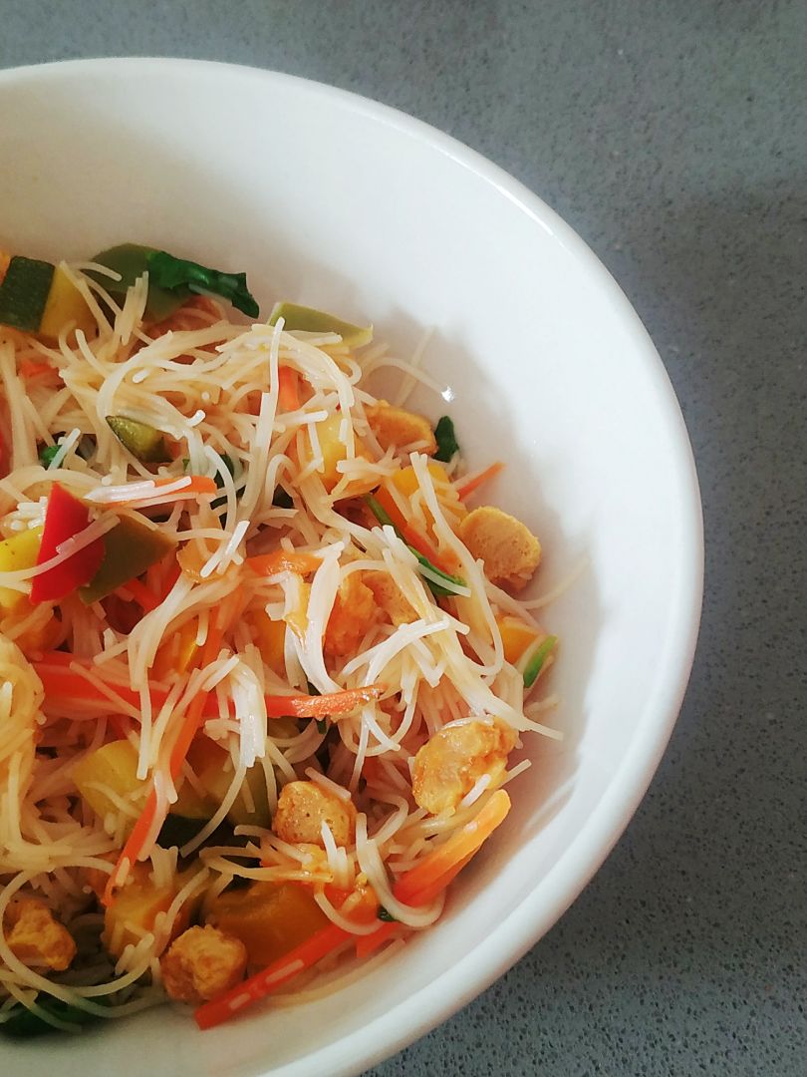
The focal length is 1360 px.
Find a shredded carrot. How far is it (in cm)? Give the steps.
Pixel: (277, 704)
Endpoints: (38, 675), (377, 698)
Size in the image = sqrt((377 - 38)**2 + (698 - 675)**2) = 340 px
Physical size ~ 6.4 cm
Depth = focal length * physical size / size in the image = 1360 * 6.4 / 340 = 25.6 cm
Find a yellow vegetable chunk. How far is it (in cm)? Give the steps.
Pixel: (267, 918)
Endpoints: (206, 916), (330, 920)
Size in the image = sqrt((330 - 206)**2 + (920 - 916)**2) = 124 px
Physical size ~ 2.2 cm
Depth = focal length * physical size / size in the image = 1360 * 2.2 / 124 = 24.1 cm
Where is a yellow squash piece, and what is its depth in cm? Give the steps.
Pixel: (126, 783)
Endpoints: (75, 766), (212, 812)
Size in the image = sqrt((212 - 75)**2 + (812 - 766)**2) = 145 px
Physical size ~ 2.7 cm
Depth = focal length * physical size / size in the image = 1360 * 2.7 / 145 = 25.3 cm
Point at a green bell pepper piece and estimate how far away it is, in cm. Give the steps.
Pixel: (320, 323)
Endpoints: (272, 310), (372, 337)
Size in the image = sqrt((372 - 272)**2 + (337 - 310)**2) = 104 px
Physical size ~ 2.2 cm
Depth = focal length * physical size / size in the image = 1360 * 2.2 / 104 = 28.8 cm
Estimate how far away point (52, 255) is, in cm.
30.1
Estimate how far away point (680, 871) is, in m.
0.280
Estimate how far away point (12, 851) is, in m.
0.245
